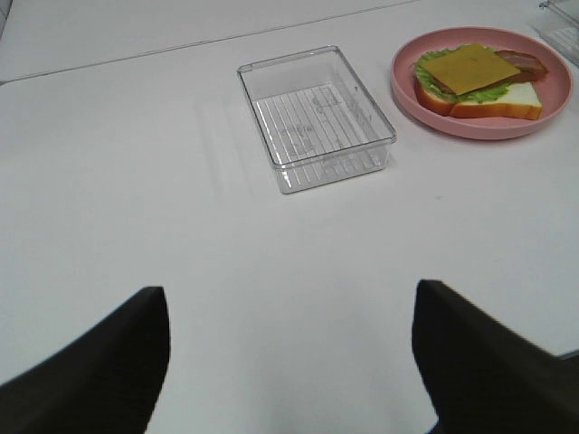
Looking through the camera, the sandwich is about 53cm away.
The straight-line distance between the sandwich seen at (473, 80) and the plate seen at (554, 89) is 10cm.
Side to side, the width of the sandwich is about 13cm.
